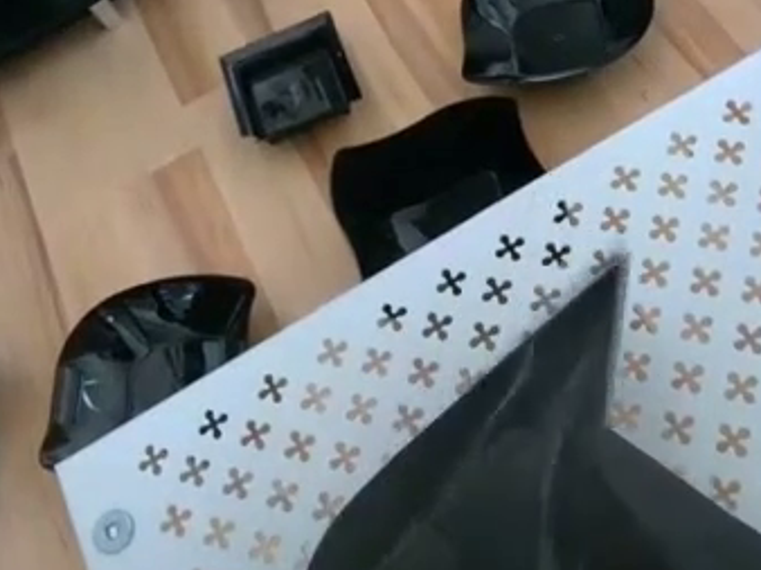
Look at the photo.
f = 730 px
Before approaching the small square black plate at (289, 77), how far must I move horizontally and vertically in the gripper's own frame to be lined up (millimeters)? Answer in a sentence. The sideways and vertical offset from the gripper's axis to the small square black plate at (289, 77) is 112 mm to the left and 47 mm up.
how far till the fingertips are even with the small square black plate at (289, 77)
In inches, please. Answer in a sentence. The approach depth from the fingertips to the small square black plate at (289, 77) is about 11.5 in.
